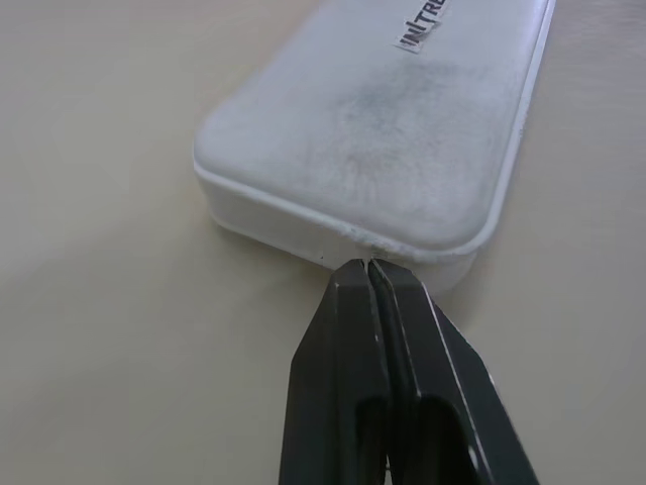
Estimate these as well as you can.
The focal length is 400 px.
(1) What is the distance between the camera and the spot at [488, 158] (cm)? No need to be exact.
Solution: about 11 cm
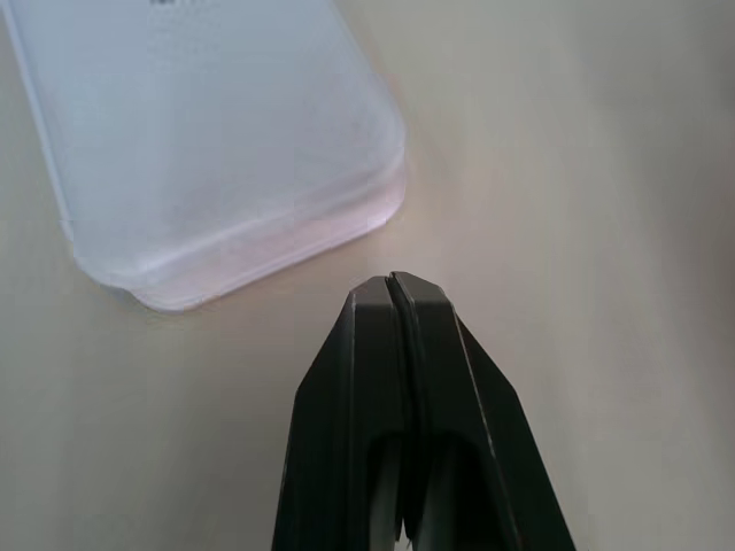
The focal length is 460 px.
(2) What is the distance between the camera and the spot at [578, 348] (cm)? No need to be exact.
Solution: about 12 cm
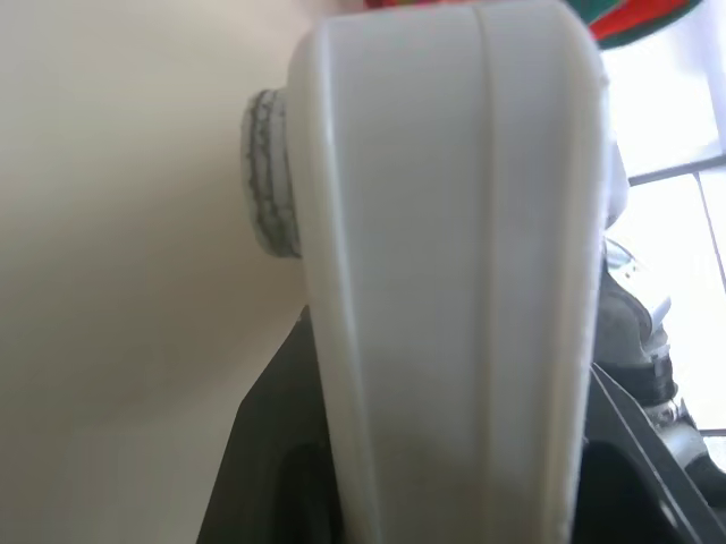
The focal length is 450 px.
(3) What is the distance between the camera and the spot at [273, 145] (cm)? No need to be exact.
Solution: about 6 cm
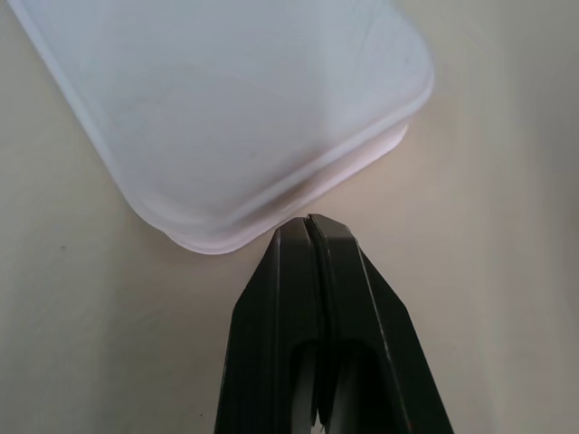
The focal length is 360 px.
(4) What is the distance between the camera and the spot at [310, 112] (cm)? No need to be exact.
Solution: about 9 cm
